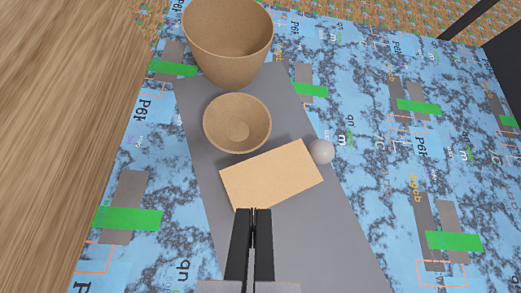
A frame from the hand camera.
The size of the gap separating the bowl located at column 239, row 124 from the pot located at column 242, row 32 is 30 mm.
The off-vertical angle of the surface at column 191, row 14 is 4 degrees.
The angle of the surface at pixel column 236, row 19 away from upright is 10 degrees.
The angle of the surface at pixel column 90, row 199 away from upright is 0 degrees.
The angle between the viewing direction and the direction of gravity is 21 degrees.
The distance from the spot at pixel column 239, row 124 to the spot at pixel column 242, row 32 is 241 mm.
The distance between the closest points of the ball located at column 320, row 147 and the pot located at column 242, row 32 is 200 mm.
